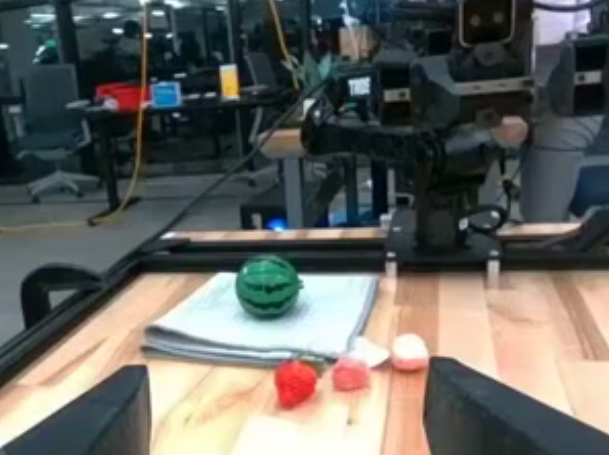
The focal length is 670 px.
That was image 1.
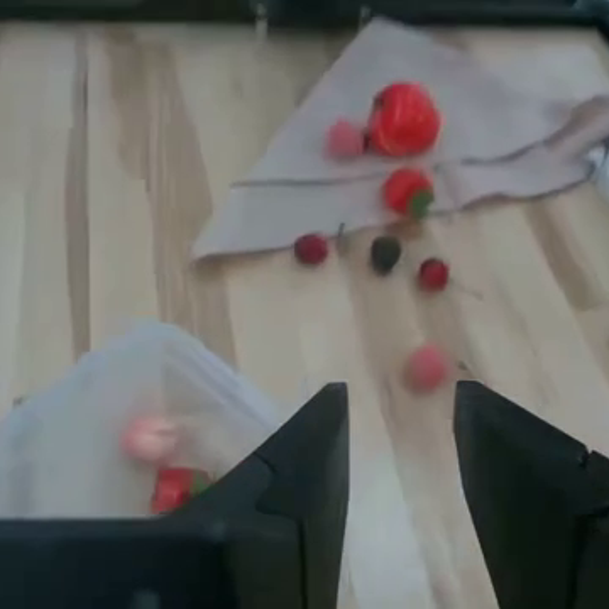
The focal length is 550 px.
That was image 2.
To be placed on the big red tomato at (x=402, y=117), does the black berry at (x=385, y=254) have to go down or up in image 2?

up

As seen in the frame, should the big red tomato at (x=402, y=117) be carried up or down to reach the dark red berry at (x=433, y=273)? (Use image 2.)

down

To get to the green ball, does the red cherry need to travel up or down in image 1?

up

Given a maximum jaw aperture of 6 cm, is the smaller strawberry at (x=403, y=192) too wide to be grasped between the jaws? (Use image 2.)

no

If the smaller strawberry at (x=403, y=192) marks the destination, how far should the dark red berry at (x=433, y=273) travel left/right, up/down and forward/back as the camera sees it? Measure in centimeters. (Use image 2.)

left 2.1 cm, then up 6.6 cm, then forward 2.2 cm

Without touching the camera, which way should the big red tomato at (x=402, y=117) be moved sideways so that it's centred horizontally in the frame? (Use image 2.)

left

